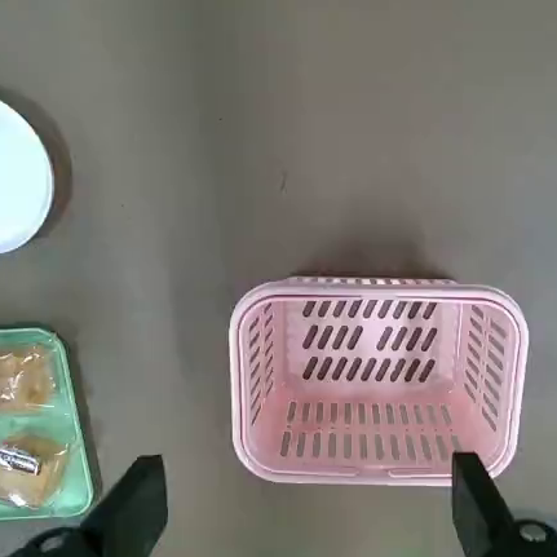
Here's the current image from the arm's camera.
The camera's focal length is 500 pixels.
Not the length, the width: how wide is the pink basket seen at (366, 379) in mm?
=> 275 mm.
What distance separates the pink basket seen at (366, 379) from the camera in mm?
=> 630 mm.
